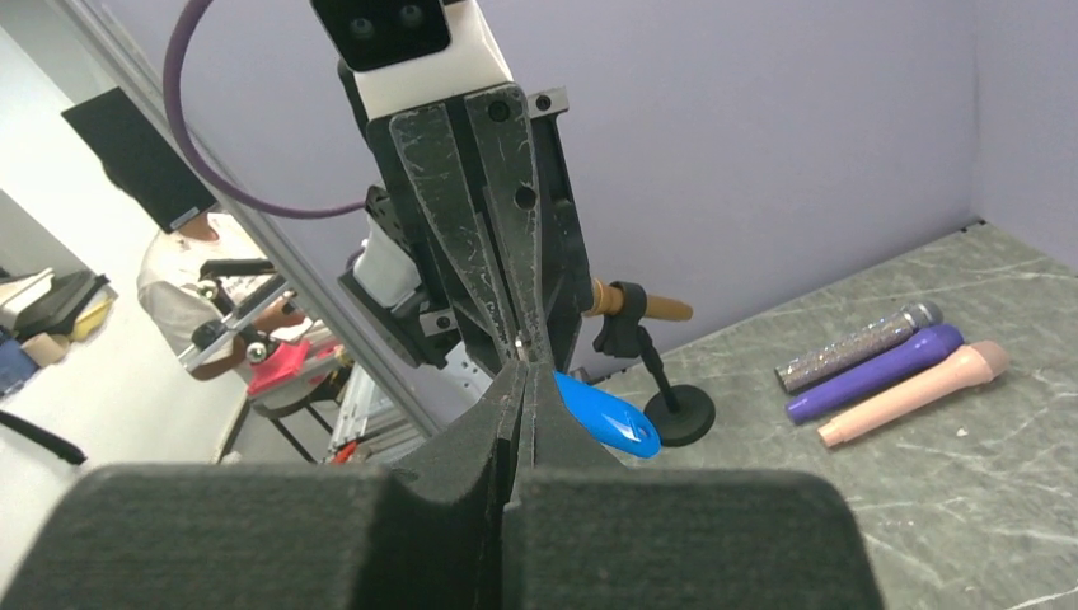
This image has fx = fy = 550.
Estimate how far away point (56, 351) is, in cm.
233.4
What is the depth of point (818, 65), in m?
0.767
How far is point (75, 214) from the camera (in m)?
2.685
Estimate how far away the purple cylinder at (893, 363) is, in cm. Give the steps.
Real size ≈ 23.5 cm
Edges: (790, 416), (959, 331)
Apparent size = sqrt((959 - 790)^2 + (416 - 331)^2) = 189 px
Depth = focal length * real size / apparent size = 550 * 23.5 / 189 = 68.4 cm
